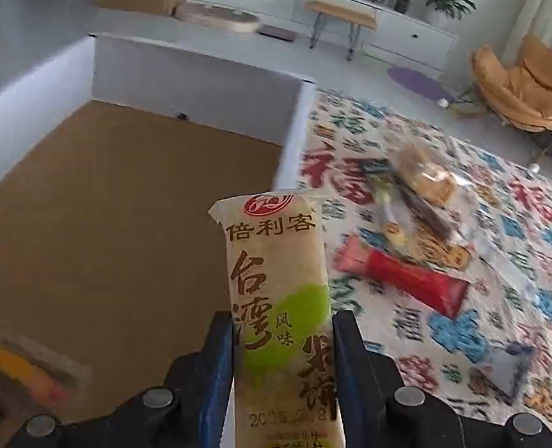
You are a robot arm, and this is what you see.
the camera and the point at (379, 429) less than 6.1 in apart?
Yes

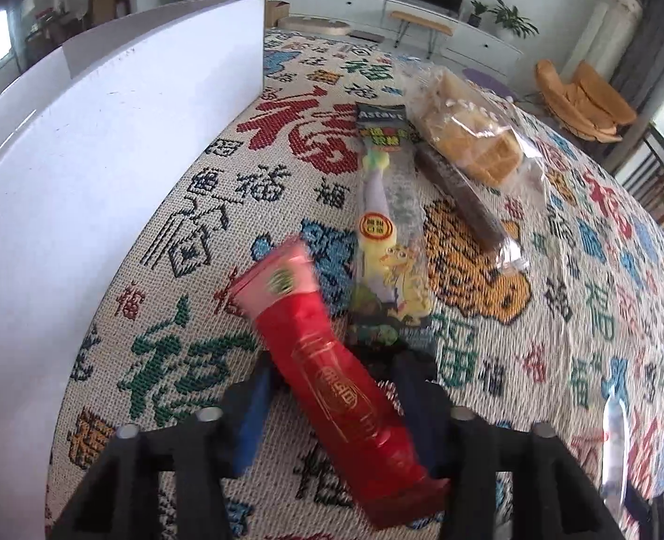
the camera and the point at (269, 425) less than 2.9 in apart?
No

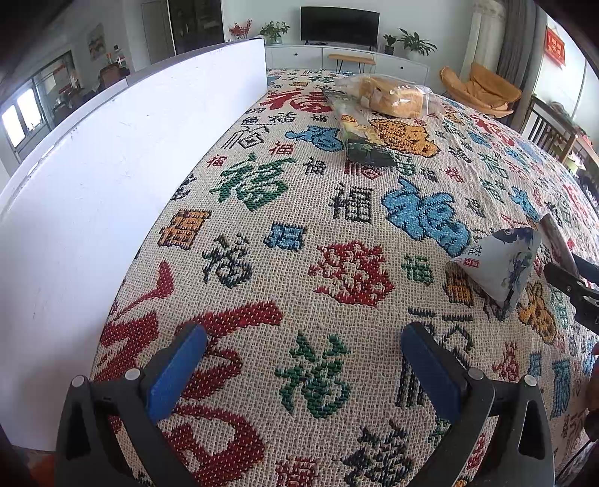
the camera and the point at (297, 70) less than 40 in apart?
Yes

